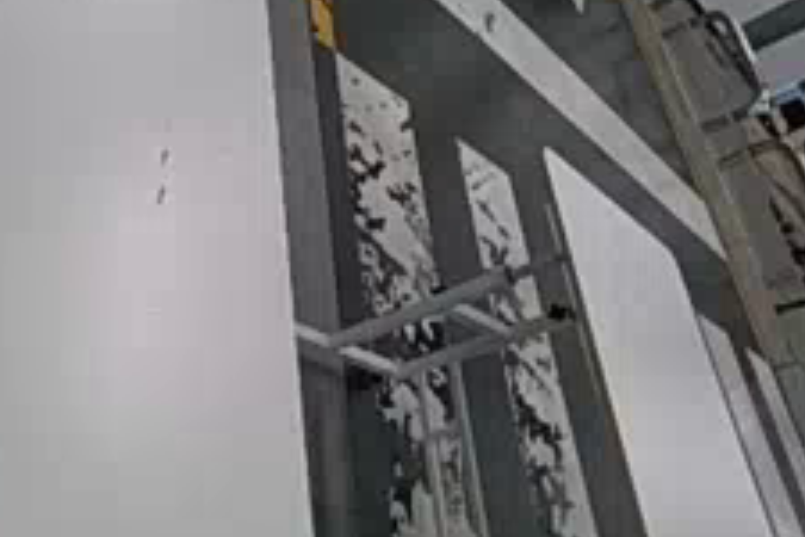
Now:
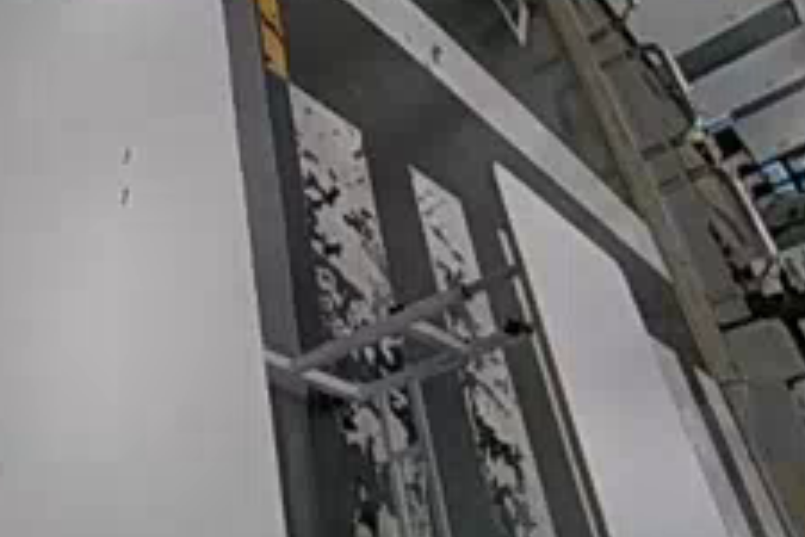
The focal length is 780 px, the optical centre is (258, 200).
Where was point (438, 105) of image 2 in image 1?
[489, 76]
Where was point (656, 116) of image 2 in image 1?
[719, 87]
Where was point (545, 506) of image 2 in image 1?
[583, 487]
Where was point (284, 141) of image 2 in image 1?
[329, 113]
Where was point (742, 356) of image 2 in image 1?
[798, 338]
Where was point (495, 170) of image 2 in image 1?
[543, 150]
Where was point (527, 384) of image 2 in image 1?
[570, 366]
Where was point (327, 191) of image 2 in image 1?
[371, 164]
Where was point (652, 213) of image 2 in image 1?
[710, 188]
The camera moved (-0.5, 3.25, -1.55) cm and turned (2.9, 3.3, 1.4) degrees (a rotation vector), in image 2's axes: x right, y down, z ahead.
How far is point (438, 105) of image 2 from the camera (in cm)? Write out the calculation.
In image 1: (489, 76)
Lens distortion: small
With the camera's turn undone = (489, 76) rotated by (-2.9, -3.3, -1.4) degrees = (437, 113)
Disparity in y = 113 - 105 = 8 px, too small to triangulate
Estimated depth ~ 368.4 cm
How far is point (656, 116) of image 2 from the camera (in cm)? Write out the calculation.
In image 1: (719, 87)
Lens distortion: small
With the camera's turn undone = (719, 87) rotated by (-2.9, -3.3, -1.4) degrees = (655, 120)
Disparity in y = 120 - 116 = 4 px, too small to triangulate
Estimated depth ~ 752.7 cm
